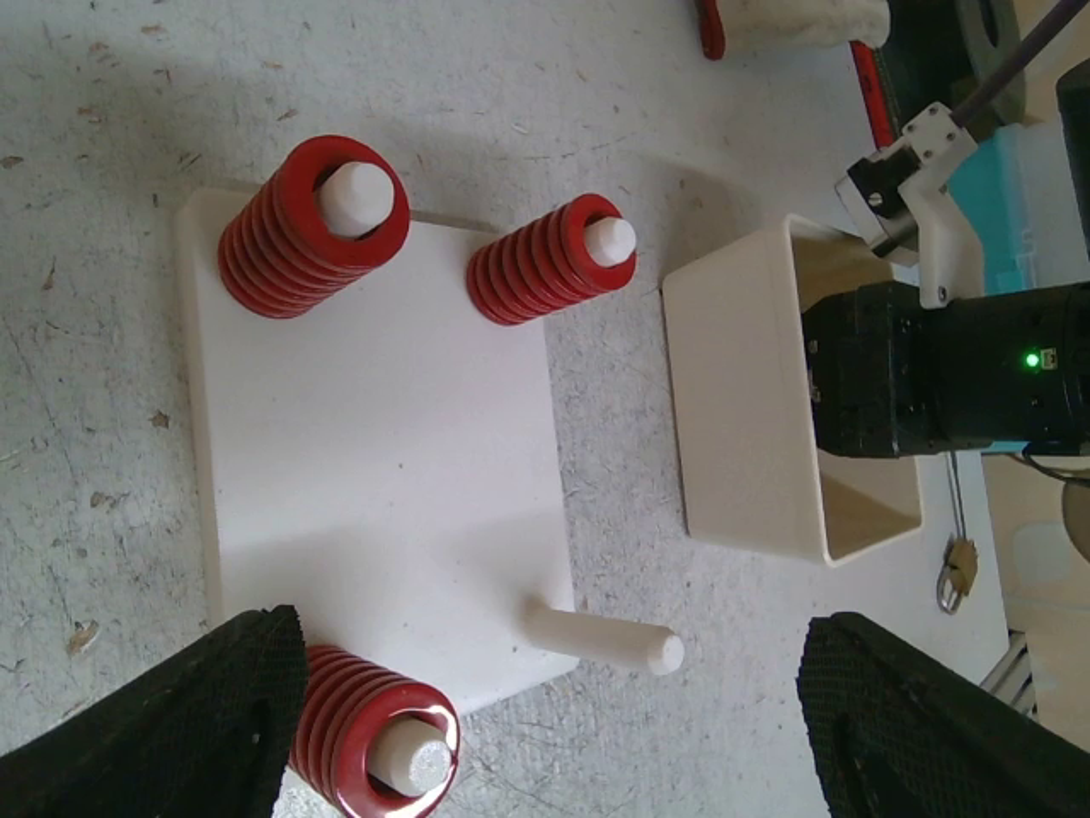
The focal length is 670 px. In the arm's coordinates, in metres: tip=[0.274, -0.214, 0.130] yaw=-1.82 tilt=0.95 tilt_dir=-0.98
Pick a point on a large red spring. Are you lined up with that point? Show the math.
Large red spring: pixel (358, 697)
Spot straight below the gripper: (264, 602)
Offset right in the image ≈ 0.002 m
Offset up in the image ≈ -0.016 m
Image right, in the arm's axes = (cos(yaw), sin(yaw)) = (cos(-1.82), sin(-1.82)) = (-0.247, -0.969)
Image up, in the arm's axes = (-sin(yaw), cos(yaw)) = (0.969, -0.247)
Move = offset right · image right + offset up · image up = 0.002 · (-0.247, -0.969) + (-0.016) · (0.969, -0.247) = (-0.016, 0.002) m
New position = tip + move = (0.274, -0.214) + (-0.016, 0.002) = (0.258, -0.212) m
Length of the move = √((-0.016)² + 0.002²) = 0.016 m
Lined up (within 0.02 m)? 0.016 < 0.02, so yes
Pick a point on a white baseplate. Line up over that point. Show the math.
White baseplate: pixel (377, 435)
Spot straight below the gripper: (264, 602)
Offset right in the image ≈ 0.026 m
Offset up in the image ≈ 0.050 m
Image right, in the arm's axes = (cos(yaw), sin(yaw)) = (cos(-1.82), sin(-1.82)) = (-0.247, -0.969)
Image up, in the arm's axes = (-sin(yaw), cos(yaw)) = (0.969, -0.247)
Move = offset right · image right + offset up · image up = 0.026 · (-0.247, -0.969) + 0.050 · (0.969, -0.247) = (0.042, -0.038) m
New position = tip + move = (0.274, -0.214) + (0.042, -0.038) = (0.316, -0.252) m
Length of the move = √(0.042² + (-0.038)²) = 0.057 m
Lined up already (within 0.02 m)? 0.057 ≥ 0.02, so no
